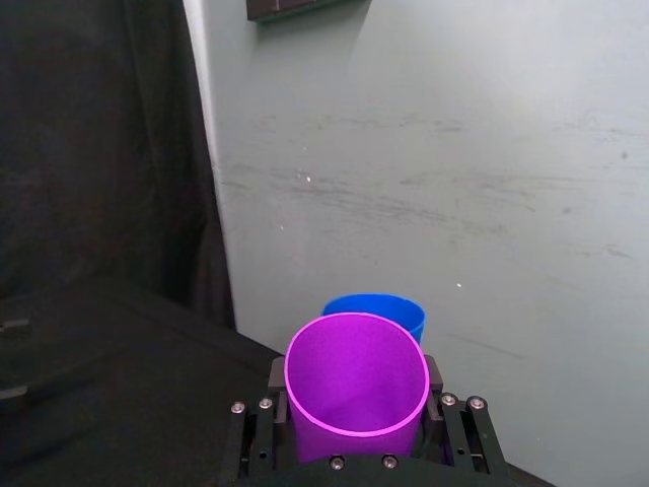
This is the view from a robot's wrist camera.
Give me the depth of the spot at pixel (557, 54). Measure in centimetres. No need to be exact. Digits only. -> 48
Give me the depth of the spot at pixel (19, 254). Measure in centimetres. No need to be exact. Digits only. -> 72
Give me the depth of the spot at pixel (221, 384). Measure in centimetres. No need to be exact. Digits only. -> 47
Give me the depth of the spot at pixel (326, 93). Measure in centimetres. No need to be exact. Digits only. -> 72
